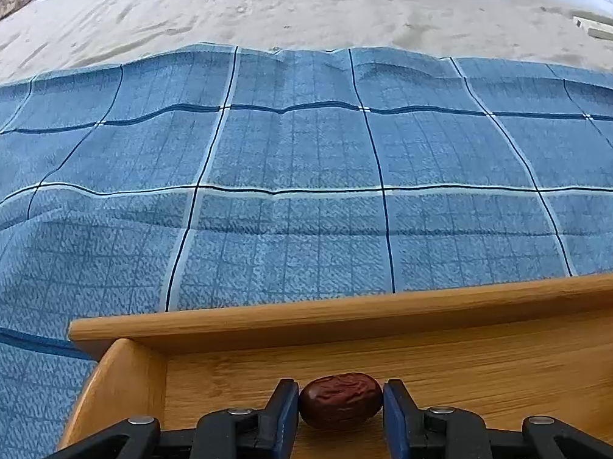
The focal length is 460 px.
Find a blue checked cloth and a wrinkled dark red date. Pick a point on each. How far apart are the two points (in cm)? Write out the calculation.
Blue checked cloth: pixel (284, 170), depth ≈ 27.6 cm
Wrinkled dark red date: pixel (340, 402), depth ≈ 15.1 cm
Difference in the image plane ≈ 11.5 cm
Depth difference = 27.6 − 15.1 = 12.5 cm
Straight-line distance = √(difference in the image plane² + depth difference²) = √(11.5² + 12.5²) = 17.0 cm
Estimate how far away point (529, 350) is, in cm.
19.7
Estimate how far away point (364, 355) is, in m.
0.191
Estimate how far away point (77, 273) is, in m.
0.209
